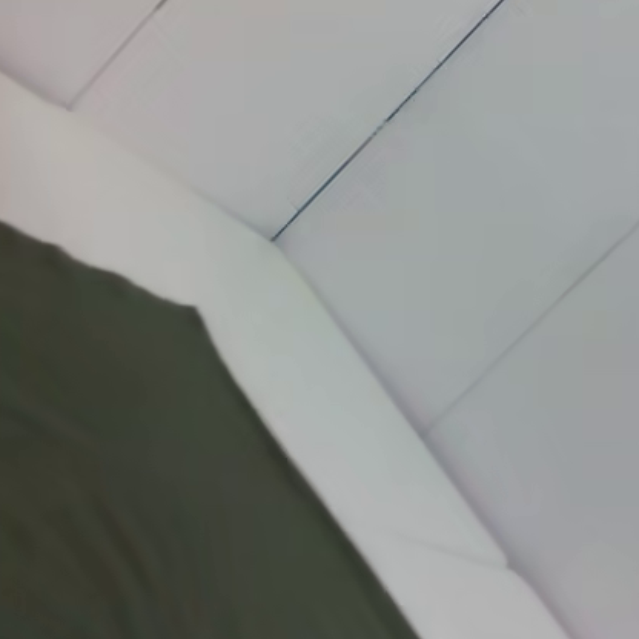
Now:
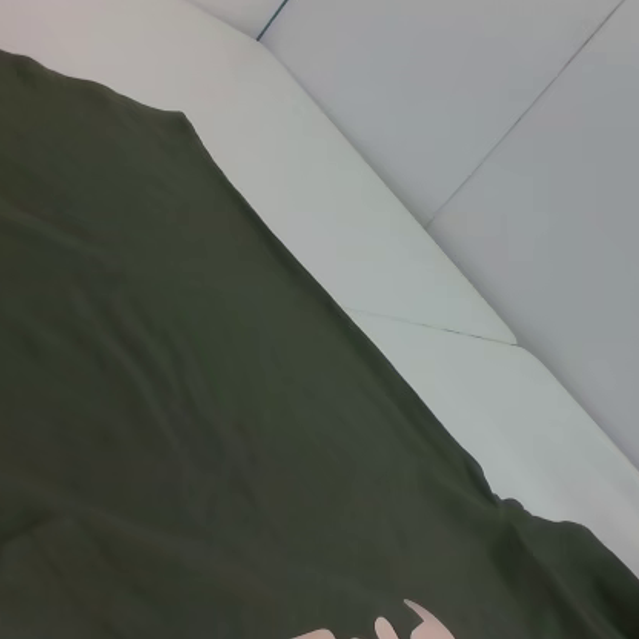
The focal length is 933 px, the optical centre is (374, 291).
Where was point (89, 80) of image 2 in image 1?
[111, 271]
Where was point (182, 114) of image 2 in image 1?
[195, 308]
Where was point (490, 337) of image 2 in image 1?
[481, 557]
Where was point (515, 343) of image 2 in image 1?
[504, 564]
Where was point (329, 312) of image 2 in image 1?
[321, 520]
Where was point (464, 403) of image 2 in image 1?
[452, 629]
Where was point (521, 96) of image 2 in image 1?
[522, 315]
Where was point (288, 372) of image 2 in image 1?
[275, 583]
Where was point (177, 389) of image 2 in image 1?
[162, 594]
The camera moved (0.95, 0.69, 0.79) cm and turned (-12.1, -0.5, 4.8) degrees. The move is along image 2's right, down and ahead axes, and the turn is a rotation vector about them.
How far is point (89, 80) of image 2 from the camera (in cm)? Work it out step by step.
Same point in image 1: (111, 271)
Lens distortion: small
Corrected for the turn = (111, 271) rotated by (12.1, 0.5, -4.8) degrees = (104, 93)
Shift in x = 104 − 89 = 15 px
Pixels from centre = 104 − 374 = -270 px
Depth = (focal length × move right − pixels from centre × move ahead) ÷ shift = (933 × 0.95 − (-270) × 0.79) ÷ 15 = (886.35 − (-213.3)) ÷ 15 = 1099.65 ÷ 15 = 73.3 cm
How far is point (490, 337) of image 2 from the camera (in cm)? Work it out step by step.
Same point in image 1: (481, 557)
Lens distortion: small
Corrected for the turn = (481, 557) rotated by (12.1, 0.5, -4.8) degrees = (498, 344)
Shift in x = 498 − 490 = 8 px, too small to triangulate
Depth by eye ≈ 98.1 cm
